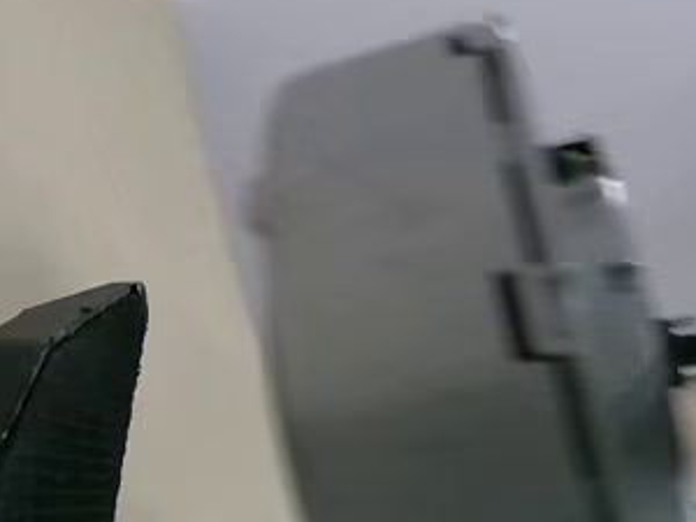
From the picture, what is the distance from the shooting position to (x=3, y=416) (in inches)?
2.65

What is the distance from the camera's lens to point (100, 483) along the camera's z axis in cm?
8.9

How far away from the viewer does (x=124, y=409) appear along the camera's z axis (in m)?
0.097

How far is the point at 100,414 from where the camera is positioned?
0.294ft

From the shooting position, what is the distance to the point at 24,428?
0.224 ft

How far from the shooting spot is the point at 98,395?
0.089m

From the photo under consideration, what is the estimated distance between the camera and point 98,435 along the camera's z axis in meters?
0.089
